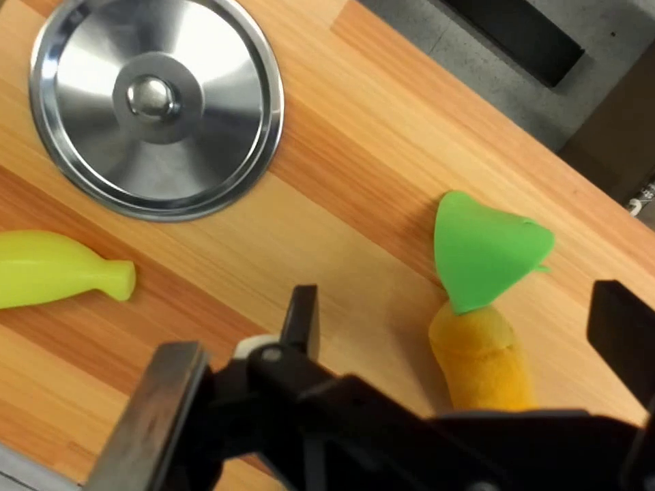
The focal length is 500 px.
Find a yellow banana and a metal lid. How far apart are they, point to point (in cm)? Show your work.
Yellow banana: at (24, 273), depth ≈ 19.3 cm
Metal lid: at (157, 149), depth ≈ 20.7 cm
Difference across the image ≈ 6.7 cm
Depth difference = 20.7 - 19.3 = 1.4 cm
Total distance = √(difference across the image² + depth difference²) = √(6.7² + 1.4²) = 6.8 cm
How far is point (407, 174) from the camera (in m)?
0.220
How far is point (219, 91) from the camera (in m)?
0.205
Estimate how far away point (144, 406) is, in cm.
9.2
